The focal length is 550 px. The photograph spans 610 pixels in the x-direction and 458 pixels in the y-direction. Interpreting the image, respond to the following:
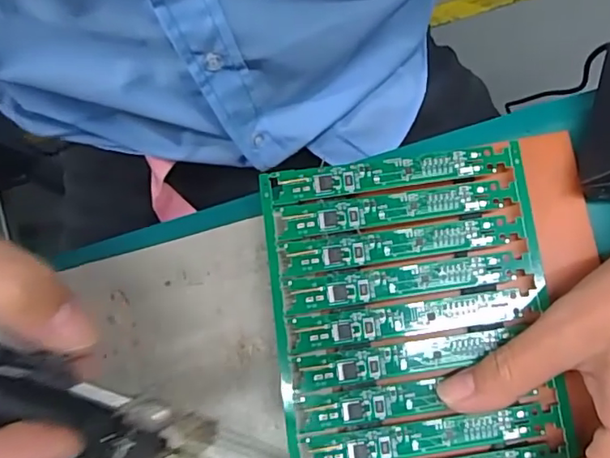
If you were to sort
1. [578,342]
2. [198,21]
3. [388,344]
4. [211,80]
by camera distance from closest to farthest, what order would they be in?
[578,342], [388,344], [198,21], [211,80]

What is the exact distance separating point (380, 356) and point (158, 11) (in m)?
0.22

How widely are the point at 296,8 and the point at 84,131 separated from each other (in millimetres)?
211

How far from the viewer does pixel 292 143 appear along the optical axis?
0.45m

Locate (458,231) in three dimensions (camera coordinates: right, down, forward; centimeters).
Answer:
(7.1, 0.1, 24.3)

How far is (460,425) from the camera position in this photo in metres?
0.23

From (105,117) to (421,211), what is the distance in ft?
0.96

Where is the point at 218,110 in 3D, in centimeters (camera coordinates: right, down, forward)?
(-5.4, -7.9, 38.8)

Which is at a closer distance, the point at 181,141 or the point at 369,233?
the point at 369,233

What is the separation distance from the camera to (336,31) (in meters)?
0.37

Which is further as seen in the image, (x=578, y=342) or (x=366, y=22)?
(x=366, y=22)

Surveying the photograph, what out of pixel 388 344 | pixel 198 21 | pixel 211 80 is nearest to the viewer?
pixel 388 344

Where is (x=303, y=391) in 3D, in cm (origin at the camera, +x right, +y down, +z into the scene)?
(0.1, 7.0, 23.8)

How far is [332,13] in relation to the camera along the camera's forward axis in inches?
13.84

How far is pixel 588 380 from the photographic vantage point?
18.8 cm

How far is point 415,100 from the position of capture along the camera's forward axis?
1.535ft

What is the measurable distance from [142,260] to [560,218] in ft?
0.66

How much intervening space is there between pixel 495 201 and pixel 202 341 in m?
0.15

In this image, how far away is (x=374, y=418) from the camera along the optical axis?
0.23 m

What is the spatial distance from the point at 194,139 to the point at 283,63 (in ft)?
0.32

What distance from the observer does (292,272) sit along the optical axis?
0.821 ft

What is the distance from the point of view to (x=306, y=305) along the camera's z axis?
246 millimetres

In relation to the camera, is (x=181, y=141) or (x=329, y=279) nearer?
(x=329, y=279)
